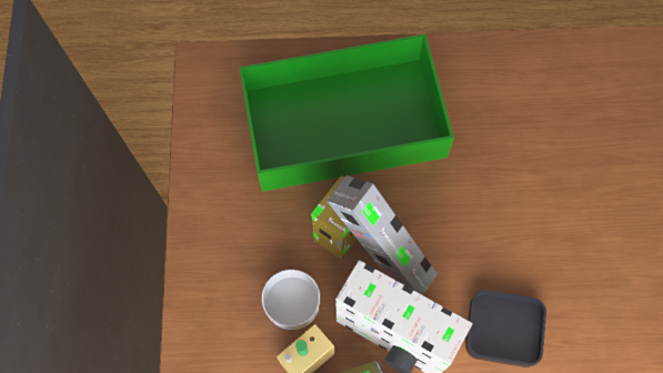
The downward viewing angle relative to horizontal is 68°.
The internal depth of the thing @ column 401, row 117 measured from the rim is 0.062 metres.
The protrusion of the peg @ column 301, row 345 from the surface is 0.042 metres.
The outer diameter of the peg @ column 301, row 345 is 0.014 metres.
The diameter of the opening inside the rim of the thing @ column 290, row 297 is 0.076 metres.
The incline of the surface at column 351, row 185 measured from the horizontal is 36°.
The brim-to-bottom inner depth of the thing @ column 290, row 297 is 0.029 metres.
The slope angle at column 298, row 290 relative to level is 0°.
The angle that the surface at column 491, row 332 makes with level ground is 0°.
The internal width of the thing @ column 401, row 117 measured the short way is 0.163 metres.
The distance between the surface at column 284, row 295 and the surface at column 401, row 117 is 0.325 metres.
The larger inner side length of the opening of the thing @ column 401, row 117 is 0.270 metres.
